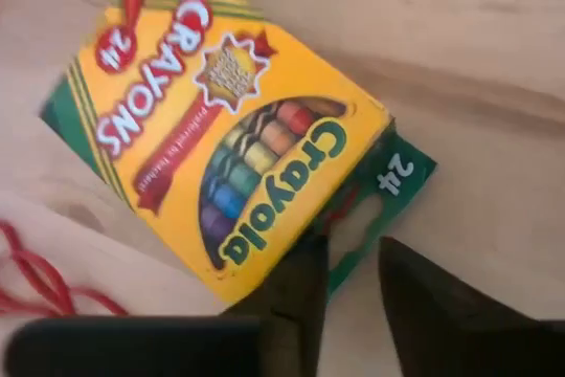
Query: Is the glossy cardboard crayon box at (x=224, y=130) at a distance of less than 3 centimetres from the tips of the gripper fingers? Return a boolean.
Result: False
